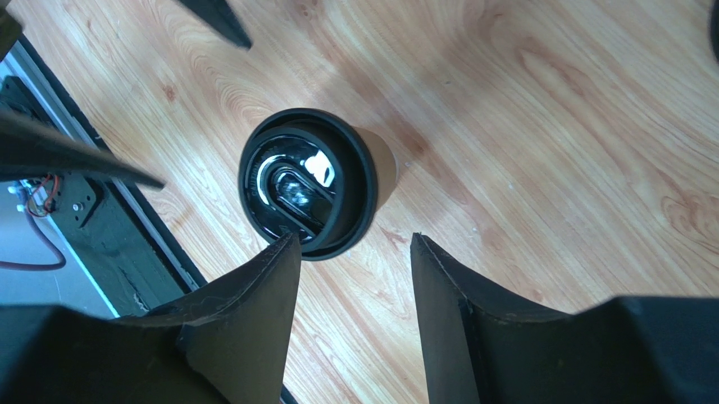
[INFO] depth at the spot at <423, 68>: 259 millimetres.
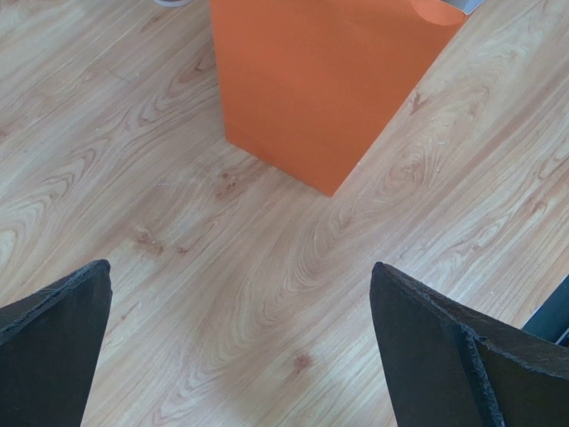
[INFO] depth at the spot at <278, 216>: 422 millimetres.
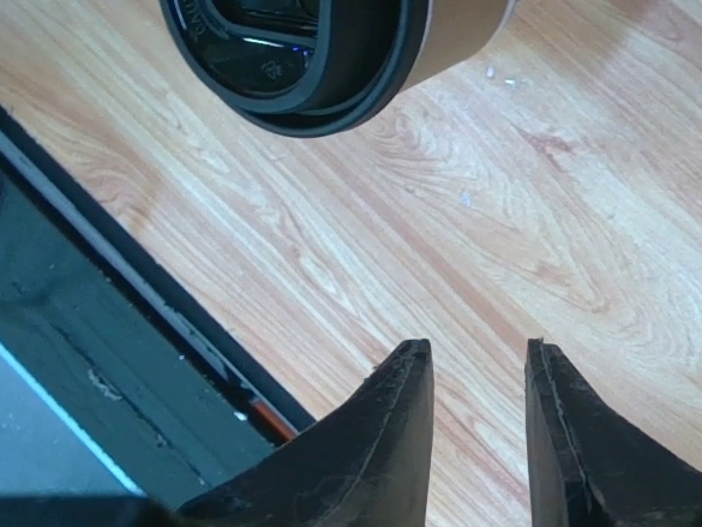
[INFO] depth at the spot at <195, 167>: 411 millimetres.
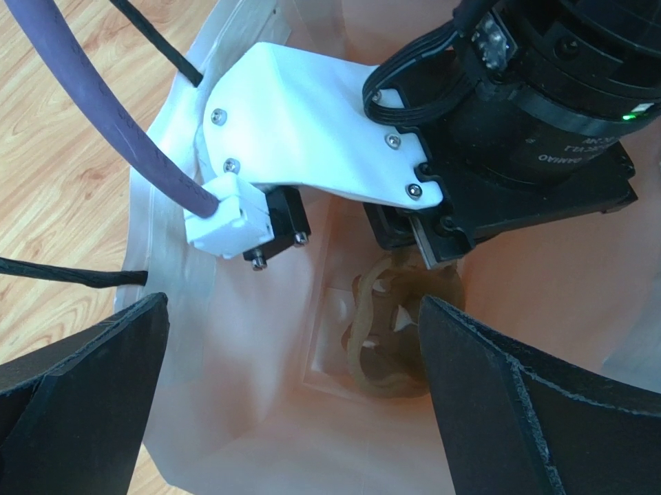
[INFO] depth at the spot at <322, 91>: 147 millimetres.
